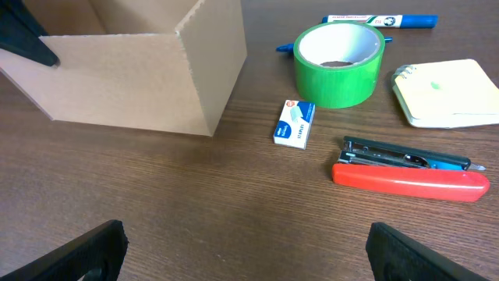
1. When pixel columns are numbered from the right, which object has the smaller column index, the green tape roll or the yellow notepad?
The yellow notepad
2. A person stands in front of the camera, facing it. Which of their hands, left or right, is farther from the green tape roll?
Right
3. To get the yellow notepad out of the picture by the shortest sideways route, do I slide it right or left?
Right
